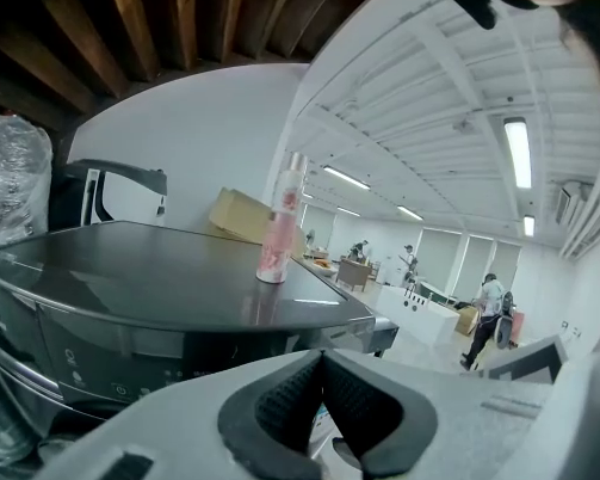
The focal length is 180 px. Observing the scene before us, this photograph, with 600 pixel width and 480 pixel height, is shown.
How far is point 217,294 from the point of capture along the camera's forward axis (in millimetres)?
194

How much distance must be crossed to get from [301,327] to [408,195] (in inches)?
186.27

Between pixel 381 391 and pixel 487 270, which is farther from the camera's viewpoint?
pixel 487 270

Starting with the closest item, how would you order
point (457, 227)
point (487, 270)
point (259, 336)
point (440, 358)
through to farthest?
1. point (259, 336)
2. point (440, 358)
3. point (487, 270)
4. point (457, 227)

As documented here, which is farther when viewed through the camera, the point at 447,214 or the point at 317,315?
the point at 447,214

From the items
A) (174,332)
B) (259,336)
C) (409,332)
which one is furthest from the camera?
(409,332)

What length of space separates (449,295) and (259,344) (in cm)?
560.8

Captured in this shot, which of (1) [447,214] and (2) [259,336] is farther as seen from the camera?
(1) [447,214]

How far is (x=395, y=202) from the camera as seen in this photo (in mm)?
4558

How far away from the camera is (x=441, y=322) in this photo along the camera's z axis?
6.858 feet

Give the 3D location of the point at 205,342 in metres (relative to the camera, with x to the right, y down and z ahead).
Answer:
(-0.080, 0.082, 0.128)

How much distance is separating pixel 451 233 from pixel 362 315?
5774 mm

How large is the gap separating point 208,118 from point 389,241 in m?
4.918

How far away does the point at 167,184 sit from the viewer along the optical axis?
1210mm

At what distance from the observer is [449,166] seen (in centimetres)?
223.6

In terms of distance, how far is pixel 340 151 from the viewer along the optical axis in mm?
3132

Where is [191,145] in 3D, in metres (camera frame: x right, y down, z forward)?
(-0.830, -0.731, 1.228)

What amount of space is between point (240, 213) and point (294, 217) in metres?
0.729

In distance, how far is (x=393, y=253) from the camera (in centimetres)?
466.0

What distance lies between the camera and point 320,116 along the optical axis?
2215 mm

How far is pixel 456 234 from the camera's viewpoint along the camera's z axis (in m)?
4.035

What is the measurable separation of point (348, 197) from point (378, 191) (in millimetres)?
844

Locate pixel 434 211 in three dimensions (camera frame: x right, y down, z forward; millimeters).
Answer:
(3579, -844, 4079)
